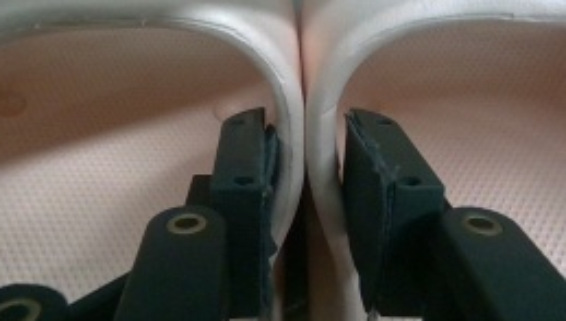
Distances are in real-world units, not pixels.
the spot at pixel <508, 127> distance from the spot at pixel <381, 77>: 1.9 in.
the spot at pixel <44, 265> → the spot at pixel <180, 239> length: 3.2 in.
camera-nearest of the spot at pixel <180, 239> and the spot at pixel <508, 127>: The spot at pixel <180, 239>.
